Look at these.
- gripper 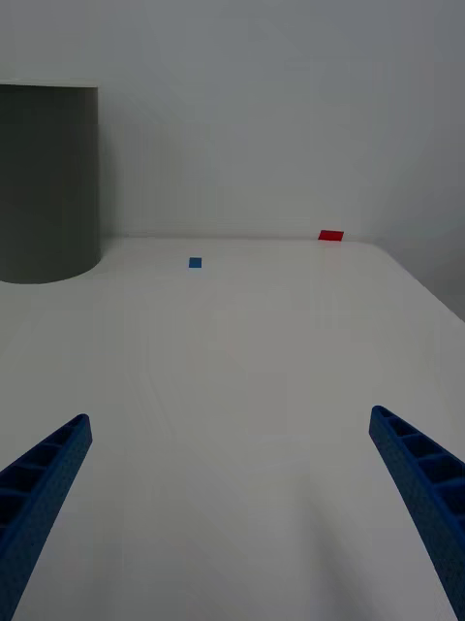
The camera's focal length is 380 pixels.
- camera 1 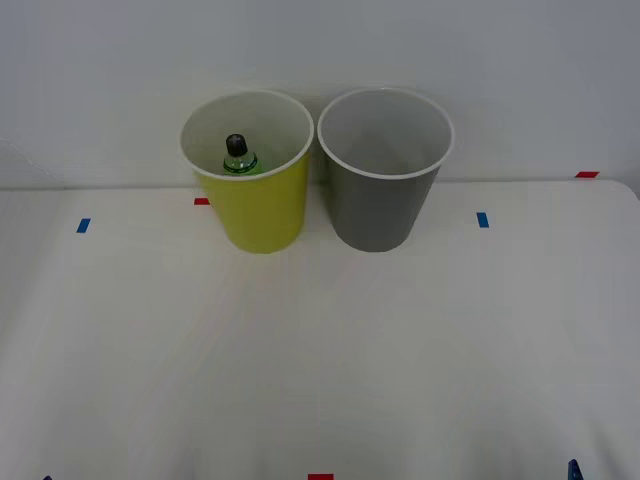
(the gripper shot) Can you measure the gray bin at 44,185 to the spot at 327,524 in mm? The spot at 327,524 lies at a distance from the gray bin at 44,185 of about 454 millimeters.
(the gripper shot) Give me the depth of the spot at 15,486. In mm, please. Along the camera's viewing axis, the spot at 15,486 is 125 millimeters out.
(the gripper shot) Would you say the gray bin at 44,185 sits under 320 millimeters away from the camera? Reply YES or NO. NO.
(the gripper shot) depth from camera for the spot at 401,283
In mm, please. The spot at 401,283 lies at roughly 535 millimeters from the camera.
